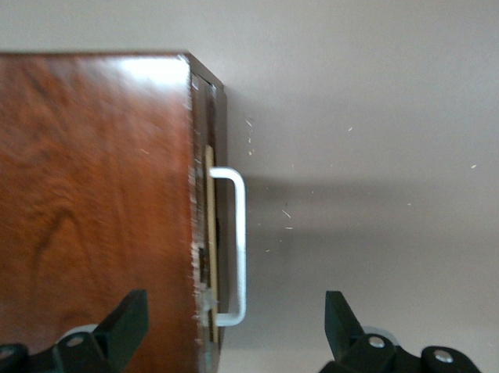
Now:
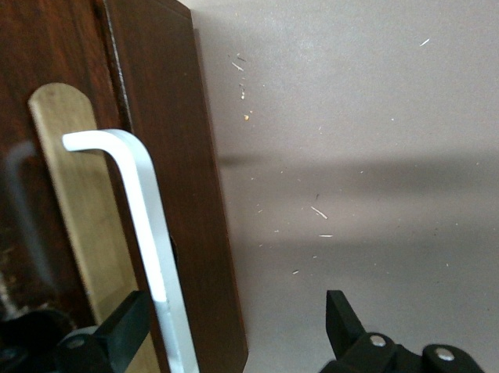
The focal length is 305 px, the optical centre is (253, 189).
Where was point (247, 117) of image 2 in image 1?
[250, 154]
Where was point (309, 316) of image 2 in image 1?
[273, 279]
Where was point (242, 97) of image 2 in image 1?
[249, 141]
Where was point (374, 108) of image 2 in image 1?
[322, 158]
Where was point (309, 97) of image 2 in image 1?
[289, 147]
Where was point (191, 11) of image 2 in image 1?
[224, 86]
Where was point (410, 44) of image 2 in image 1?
[342, 128]
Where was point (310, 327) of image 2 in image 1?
[273, 286]
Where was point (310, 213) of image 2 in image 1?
[281, 214]
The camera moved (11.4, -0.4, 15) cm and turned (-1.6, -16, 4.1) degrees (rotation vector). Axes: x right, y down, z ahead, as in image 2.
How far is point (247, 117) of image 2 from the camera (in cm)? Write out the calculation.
In image 1: (250, 154)
Lens distortion: small
With the camera's turn undone = (250, 154) rotated by (1.6, 16, -4.1) degrees = (334, 141)
Shift in x = 334 − 247 = 87 px
Pixels from centre = 334 − 253 = 81 px
Depth = (focal length × move right − pixels from centre × move ahead) ÷ shift = (305 × 11.4 − 81 × 15) ÷ 87 = (3477 − 1215) ÷ 87 = 2262 ÷ 87 = 26.0 cm
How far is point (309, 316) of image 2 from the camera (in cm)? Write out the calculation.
In image 1: (273, 279)
Lens distortion: small
With the camera's turn undone = (273, 279) rotated by (1.6, 16, -4.1) degrees = (369, 270)
Shift in x = 369 − 309 = 60 px
Pixels from centre = 369 − 253 = 116 px
Depth = (focal length × move right − pixels from centre × move ahead) ÷ shift = (305 × 11.4 − 116 × 15) ÷ 60 = (3477 − 1740) ÷ 60 = 1737 ÷ 60 = 28.9 cm
